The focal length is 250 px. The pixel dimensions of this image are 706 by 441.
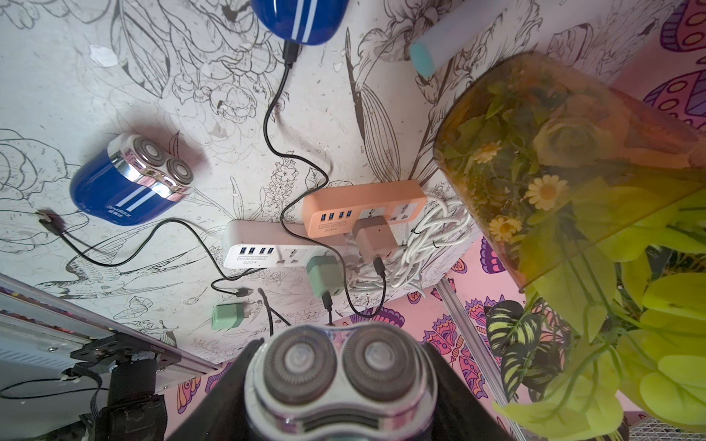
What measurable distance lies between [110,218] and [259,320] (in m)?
0.406

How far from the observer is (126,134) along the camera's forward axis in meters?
0.167

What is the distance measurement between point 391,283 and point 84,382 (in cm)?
58.9

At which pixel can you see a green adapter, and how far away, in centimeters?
(324, 275), 32.4 centimeters

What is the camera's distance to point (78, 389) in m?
0.461

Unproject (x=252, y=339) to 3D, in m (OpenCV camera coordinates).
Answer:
(-0.220, 0.283, 0.611)

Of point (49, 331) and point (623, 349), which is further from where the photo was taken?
point (49, 331)

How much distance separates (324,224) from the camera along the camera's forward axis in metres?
0.289

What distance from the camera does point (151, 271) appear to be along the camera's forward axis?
0.298 metres

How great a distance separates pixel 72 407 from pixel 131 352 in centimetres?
28.6

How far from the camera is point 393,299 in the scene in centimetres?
80.3

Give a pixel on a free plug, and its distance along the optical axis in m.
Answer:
[48,219], 0.201 m

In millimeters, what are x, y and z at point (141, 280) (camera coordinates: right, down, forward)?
(-243, 73, 302)

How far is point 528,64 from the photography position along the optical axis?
0.234 meters

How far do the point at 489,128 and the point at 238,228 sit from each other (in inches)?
10.66

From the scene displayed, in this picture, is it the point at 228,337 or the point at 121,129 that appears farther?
the point at 228,337

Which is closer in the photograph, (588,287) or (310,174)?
(588,287)

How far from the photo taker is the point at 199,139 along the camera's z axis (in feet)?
0.650

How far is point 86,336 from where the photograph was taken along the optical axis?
0.350 metres
